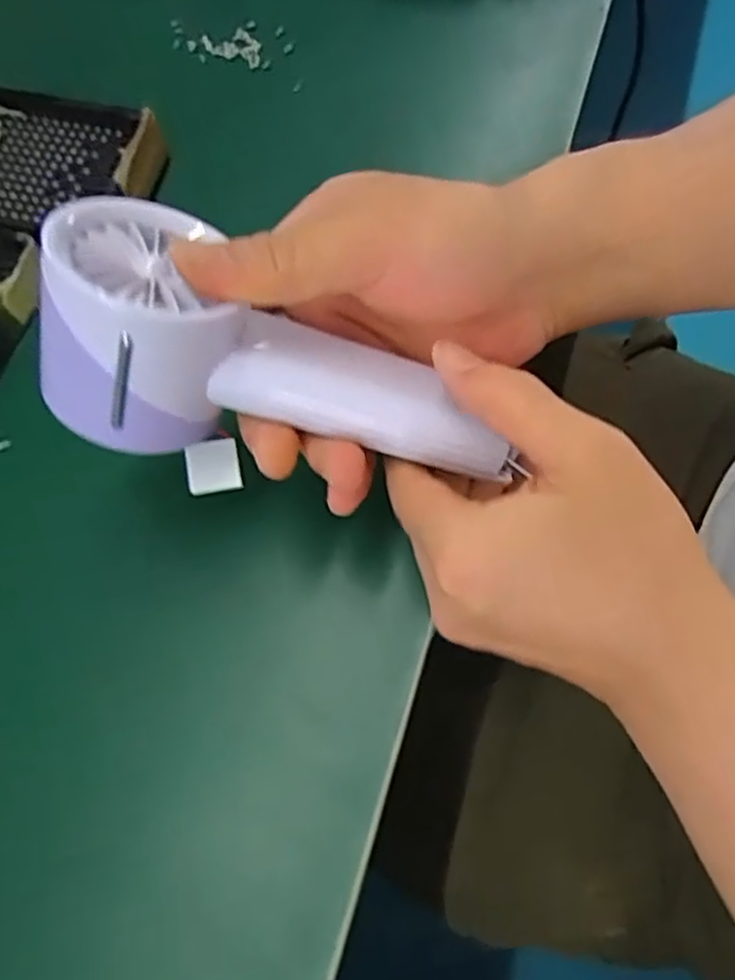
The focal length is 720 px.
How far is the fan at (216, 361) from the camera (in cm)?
26.0
